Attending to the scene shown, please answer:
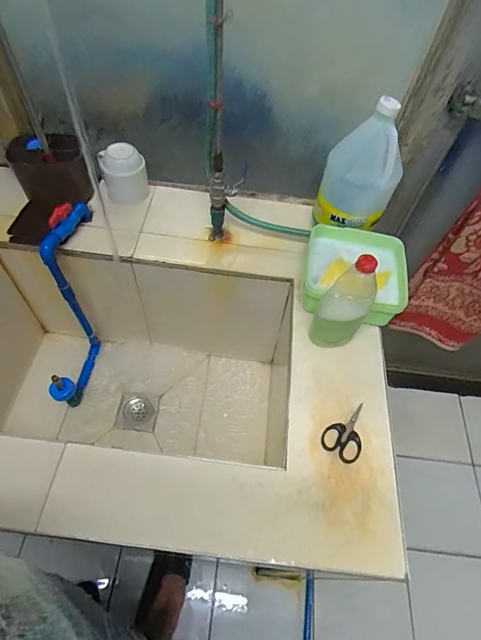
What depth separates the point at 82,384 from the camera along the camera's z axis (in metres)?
1.012

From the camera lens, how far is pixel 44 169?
871 mm

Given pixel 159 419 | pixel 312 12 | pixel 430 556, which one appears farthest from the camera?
pixel 430 556

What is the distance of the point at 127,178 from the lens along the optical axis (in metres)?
0.882

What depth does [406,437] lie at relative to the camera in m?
1.529

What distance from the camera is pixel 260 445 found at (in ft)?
3.272

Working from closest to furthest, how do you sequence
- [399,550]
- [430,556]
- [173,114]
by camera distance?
1. [399,550]
2. [173,114]
3. [430,556]

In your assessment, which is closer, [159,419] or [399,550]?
[399,550]

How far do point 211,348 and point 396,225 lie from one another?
23.62 inches

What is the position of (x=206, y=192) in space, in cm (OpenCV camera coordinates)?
(-8.6, -31.6, 95.9)

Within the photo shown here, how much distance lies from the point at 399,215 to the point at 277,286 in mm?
384

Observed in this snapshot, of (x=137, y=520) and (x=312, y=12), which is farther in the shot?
(x=312, y=12)

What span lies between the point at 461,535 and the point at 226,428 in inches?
41.97

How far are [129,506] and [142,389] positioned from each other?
52.5cm

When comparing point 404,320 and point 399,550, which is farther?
point 404,320

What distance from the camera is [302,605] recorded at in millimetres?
1185

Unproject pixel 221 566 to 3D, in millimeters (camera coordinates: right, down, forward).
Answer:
(-63, 808, 1237)

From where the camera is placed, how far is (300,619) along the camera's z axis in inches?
46.33

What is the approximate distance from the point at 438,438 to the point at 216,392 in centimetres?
104.2

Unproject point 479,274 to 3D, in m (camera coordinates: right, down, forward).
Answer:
(0.668, -0.126, 1.076)

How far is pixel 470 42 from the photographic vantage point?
2.132 feet

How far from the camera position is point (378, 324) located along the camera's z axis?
0.775 m

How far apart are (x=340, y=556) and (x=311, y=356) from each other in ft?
1.072
